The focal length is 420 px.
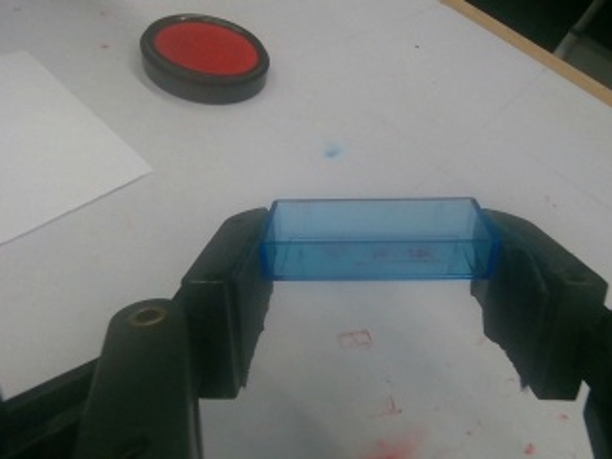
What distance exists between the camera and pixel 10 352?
134 mm

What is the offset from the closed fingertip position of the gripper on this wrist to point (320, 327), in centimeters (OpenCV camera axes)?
(-1.2, 2.9, 4.9)

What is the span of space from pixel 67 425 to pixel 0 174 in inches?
5.74

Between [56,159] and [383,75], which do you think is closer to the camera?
[56,159]

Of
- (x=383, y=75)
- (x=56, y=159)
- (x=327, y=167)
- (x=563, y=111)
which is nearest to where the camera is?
(x=56, y=159)

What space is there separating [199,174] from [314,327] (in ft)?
0.291

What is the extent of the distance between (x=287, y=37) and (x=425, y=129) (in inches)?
4.58

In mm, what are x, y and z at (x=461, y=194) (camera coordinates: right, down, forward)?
(88, -20, 227)

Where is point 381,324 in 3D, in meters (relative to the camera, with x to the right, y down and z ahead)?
(0.031, 0.038, 0.166)

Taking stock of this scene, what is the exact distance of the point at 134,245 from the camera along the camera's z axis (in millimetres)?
165

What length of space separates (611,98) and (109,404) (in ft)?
1.661

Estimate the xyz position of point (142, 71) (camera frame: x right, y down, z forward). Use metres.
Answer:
(-0.087, -0.085, 0.230)

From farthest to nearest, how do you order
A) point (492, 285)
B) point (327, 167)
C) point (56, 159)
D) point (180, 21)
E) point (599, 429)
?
1. point (180, 21)
2. point (327, 167)
3. point (56, 159)
4. point (492, 285)
5. point (599, 429)

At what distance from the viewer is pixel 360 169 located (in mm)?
221

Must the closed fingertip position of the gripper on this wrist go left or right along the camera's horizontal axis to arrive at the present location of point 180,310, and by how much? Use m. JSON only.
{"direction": "left", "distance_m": 0.039}

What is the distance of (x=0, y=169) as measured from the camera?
0.174m

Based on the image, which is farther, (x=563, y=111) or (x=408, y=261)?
(x=563, y=111)

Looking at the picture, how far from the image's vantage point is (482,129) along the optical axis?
0.273 metres

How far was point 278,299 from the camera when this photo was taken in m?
0.164

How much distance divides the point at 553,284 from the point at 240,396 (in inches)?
4.14

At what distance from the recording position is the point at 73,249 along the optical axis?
0.159 meters

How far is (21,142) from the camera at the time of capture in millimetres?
185

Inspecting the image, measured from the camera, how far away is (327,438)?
136 millimetres

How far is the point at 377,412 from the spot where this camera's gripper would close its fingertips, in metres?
0.065

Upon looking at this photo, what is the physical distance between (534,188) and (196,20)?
228 mm

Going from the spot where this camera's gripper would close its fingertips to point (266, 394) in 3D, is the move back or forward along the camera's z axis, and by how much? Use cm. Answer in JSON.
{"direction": "forward", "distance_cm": 3.0}
